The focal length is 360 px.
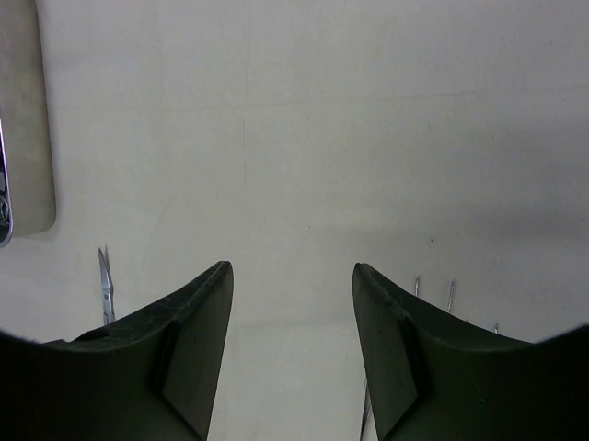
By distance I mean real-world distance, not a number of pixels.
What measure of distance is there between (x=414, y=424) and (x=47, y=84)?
0.386 meters

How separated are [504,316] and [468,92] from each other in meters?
0.132

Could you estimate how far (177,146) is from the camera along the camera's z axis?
0.281 meters

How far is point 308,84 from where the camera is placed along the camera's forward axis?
0.235 meters

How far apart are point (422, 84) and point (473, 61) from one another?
0.028 metres

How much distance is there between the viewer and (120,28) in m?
0.284

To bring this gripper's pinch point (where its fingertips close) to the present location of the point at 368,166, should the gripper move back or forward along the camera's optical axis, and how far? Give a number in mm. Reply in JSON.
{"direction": "forward", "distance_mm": 80}

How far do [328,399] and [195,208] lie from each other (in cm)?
17.4

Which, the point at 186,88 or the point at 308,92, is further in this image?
the point at 186,88

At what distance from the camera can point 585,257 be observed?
0.193 metres

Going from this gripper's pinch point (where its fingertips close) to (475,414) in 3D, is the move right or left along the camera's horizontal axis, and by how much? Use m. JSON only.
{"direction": "right", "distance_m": 0.031}

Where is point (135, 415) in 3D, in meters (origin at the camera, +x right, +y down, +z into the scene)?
(-0.028, 0.035, 0.064)

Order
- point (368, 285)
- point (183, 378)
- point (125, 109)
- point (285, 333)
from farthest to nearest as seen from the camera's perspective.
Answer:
point (125, 109), point (285, 333), point (368, 285), point (183, 378)

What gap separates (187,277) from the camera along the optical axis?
29.6 cm

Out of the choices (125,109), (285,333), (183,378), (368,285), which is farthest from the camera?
(125,109)

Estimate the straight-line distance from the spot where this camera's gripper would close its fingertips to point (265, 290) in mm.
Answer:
127

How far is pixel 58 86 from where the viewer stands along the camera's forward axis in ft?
1.044

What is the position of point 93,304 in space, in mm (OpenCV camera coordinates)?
(-190, 82, 343)

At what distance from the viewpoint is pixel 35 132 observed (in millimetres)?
319

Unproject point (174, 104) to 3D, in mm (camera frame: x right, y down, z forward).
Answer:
(-90, -88, 276)

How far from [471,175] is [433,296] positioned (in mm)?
77

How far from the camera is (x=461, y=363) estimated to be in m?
0.051

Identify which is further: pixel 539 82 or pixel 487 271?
pixel 487 271

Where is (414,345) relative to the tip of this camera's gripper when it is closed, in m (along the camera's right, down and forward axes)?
(0.027, 0.006, -0.078)

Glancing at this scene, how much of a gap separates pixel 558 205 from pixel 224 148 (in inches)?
8.32

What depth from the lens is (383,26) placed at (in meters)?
0.213

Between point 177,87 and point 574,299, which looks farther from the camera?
point 177,87
